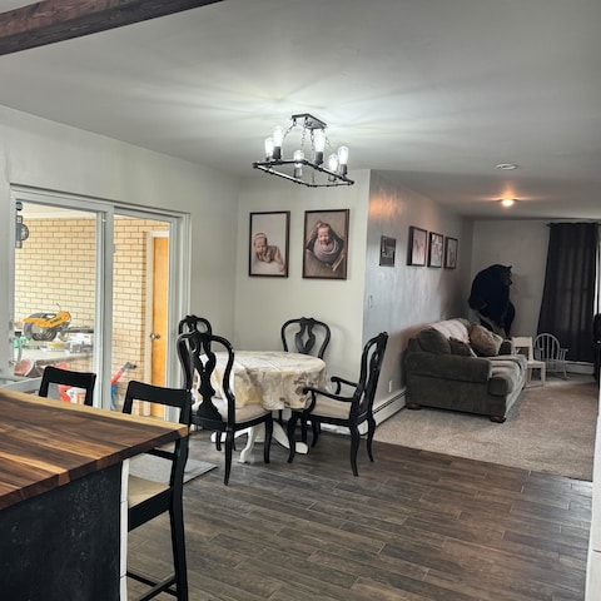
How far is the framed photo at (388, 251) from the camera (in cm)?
536.3
